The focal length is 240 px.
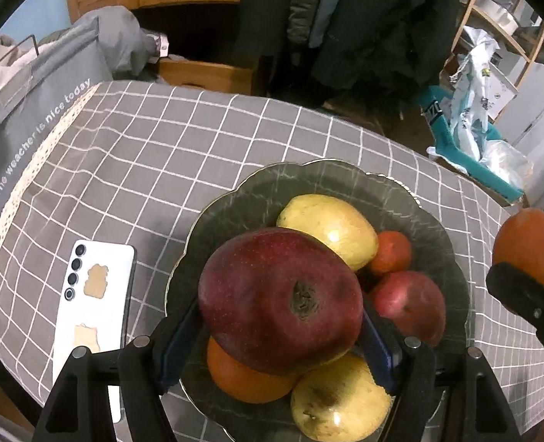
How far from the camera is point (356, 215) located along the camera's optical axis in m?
0.173

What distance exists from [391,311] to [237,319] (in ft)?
0.391

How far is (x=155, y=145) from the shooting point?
23.8 centimetres

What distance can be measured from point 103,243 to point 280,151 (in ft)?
0.669

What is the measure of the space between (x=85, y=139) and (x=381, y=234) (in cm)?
35.9

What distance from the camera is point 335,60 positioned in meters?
0.367

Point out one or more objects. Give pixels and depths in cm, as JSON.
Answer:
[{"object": "smaller red apple", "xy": [412, 306], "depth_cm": 13.7}, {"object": "dark plate", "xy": [216, 218], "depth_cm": 17.4}, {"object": "white phone", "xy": [93, 310], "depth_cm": 14.7}]

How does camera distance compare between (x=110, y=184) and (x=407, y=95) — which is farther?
(x=407, y=95)

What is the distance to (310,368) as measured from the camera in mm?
78

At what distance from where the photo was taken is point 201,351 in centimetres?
13.5

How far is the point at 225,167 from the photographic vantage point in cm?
23.9

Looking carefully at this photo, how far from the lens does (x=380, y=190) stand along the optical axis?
0.664 ft

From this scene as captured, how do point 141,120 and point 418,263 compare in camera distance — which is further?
point 141,120

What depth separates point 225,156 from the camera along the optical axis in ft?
0.798

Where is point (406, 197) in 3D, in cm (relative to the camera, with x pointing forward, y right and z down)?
(19.5, 12.6, -2.3)

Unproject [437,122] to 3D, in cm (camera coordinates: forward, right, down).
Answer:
(40.2, 37.2, -22.7)

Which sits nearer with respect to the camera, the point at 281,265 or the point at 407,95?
the point at 281,265

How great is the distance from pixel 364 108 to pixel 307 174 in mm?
689
